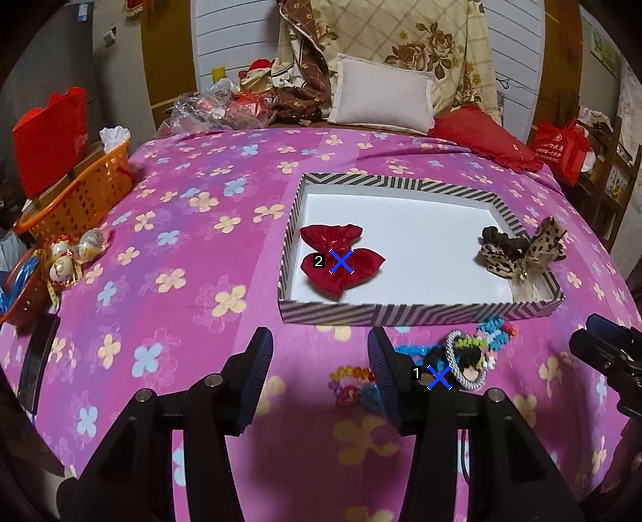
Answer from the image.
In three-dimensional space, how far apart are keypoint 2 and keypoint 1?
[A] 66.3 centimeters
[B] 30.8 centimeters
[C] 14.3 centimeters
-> [C]
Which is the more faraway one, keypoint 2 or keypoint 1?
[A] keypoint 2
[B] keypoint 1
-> [A]
